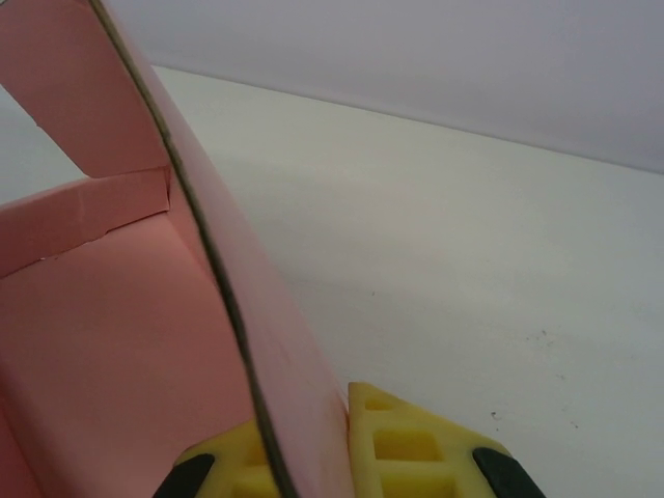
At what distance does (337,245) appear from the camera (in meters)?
0.286

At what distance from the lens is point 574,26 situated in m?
0.374

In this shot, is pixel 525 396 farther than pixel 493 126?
No

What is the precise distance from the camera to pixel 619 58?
0.382m

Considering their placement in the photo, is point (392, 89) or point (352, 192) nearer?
point (352, 192)

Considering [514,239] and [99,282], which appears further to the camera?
[514,239]

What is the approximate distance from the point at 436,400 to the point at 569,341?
10.3 centimetres

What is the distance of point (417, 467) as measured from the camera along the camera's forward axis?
0.197 feet

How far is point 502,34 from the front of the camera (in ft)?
1.282

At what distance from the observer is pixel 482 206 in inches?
13.47

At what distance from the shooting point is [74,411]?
0.596ft

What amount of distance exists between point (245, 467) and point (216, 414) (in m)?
0.140

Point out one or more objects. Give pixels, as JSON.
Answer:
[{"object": "thin pink wall", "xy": [259, 342]}]

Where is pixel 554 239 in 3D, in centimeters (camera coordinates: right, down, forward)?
(17.7, -0.8, 32.4)

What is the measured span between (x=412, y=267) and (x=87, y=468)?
0.683ft

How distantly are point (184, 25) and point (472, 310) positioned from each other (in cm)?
43.1

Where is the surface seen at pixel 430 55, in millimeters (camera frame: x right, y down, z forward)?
(99, -201, 418)

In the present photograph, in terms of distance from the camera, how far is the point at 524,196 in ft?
1.189
